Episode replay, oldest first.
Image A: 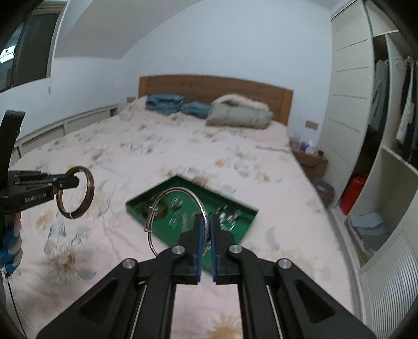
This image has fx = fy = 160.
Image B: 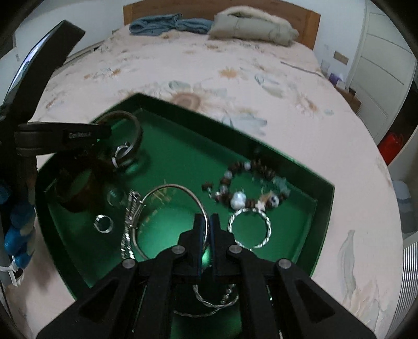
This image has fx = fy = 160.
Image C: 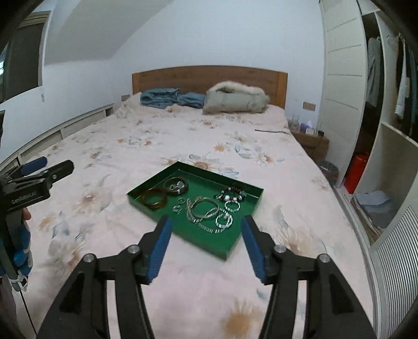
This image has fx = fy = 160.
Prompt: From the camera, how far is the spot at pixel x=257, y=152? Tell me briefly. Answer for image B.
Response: Looks like 6.4 inches.

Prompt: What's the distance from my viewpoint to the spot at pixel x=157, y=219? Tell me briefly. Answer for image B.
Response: Roughly 5.4 inches.

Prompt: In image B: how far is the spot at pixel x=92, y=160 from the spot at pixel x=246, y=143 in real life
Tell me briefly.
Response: Looks like 7.3 inches.

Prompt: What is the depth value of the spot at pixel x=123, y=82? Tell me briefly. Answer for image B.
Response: About 12.6 inches from the camera.

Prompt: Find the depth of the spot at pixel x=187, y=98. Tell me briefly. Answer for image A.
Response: 67.2 inches from the camera.

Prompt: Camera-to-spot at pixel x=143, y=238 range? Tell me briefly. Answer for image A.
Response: Roughly 13.5 inches from the viewpoint.

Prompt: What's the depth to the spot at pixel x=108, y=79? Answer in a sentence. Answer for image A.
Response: It's roughly 64.3 inches from the lens.

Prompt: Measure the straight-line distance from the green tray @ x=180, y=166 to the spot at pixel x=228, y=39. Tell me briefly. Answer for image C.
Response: Straight line: 65.2 inches.

